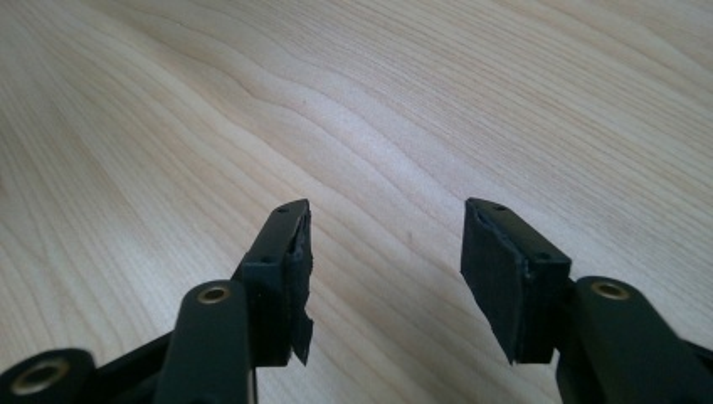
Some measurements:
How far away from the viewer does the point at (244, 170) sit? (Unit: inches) 5.9 in
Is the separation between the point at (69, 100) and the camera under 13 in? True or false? True
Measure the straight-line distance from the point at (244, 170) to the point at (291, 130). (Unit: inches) 1.0 in
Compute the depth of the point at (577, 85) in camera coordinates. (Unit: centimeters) 14.8 cm
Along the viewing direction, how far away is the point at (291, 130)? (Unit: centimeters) 15.5 cm
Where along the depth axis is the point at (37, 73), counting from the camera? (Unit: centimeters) 19.0 cm
